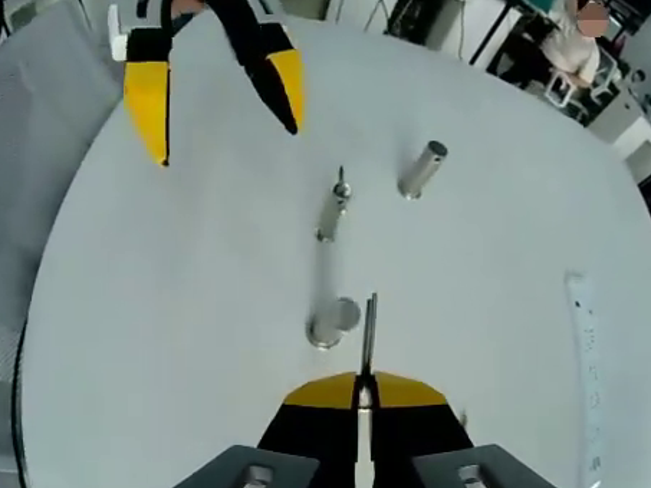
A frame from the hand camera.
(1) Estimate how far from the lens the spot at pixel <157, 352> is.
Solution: Looks like 18.5 centimetres.
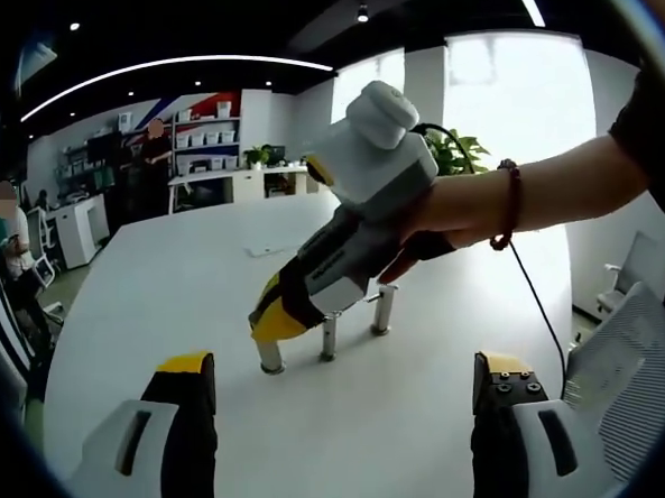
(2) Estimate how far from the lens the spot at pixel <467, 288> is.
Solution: Looks like 39.3 centimetres.
